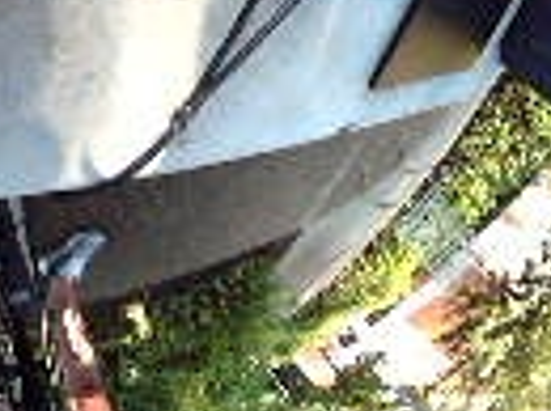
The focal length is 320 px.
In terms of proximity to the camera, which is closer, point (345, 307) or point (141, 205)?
point (141, 205)

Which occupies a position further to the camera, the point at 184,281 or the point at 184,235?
the point at 184,281

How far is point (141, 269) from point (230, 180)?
63.0cm

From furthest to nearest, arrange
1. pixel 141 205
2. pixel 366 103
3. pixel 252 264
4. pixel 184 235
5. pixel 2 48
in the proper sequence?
pixel 252 264
pixel 184 235
pixel 141 205
pixel 366 103
pixel 2 48

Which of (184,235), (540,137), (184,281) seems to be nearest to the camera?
(184,235)

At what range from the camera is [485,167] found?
3663 mm

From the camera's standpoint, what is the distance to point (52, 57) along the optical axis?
11.6 centimetres

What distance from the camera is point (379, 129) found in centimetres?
177.7

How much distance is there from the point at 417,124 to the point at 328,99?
84.82 inches

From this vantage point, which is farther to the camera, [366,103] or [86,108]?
[366,103]

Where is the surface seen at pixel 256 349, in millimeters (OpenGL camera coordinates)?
(-103, -881, -1984)

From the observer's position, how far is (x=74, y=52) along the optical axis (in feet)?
0.39

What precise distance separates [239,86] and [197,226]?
1.26 m

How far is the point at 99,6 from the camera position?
0.353ft

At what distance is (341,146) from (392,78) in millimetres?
1343

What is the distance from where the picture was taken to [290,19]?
180 millimetres

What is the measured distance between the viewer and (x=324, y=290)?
562.0cm

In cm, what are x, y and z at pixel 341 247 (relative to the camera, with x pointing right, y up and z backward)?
(72.4, -49.1, -373.4)

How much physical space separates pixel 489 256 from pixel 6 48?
613.2 centimetres

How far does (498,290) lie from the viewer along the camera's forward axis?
13.640ft

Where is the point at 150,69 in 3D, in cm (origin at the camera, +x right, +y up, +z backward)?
(-6.8, 6.8, -15.2)

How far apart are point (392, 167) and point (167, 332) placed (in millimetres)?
1959

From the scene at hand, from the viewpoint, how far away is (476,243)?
4.99 metres
